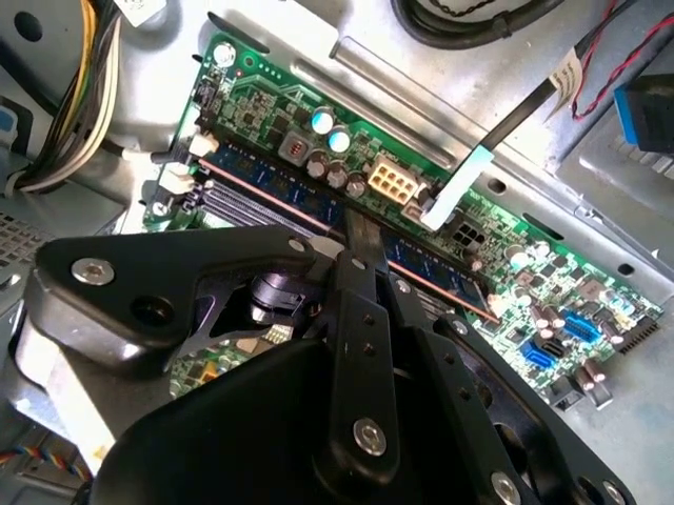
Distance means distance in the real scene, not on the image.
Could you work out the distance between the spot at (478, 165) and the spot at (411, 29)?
5.7 cm
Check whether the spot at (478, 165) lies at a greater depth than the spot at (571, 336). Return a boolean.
false
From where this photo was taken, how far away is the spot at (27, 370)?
7.0 cm
